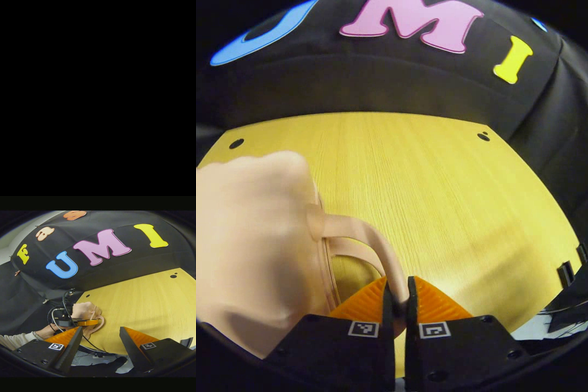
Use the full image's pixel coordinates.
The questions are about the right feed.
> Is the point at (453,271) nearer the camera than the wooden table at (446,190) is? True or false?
True
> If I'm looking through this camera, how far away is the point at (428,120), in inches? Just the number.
22.1
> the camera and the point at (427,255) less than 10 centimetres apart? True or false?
False
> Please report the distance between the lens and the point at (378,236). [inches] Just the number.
5.5
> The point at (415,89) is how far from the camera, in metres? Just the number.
0.440
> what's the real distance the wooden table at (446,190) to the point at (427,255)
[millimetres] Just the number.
174
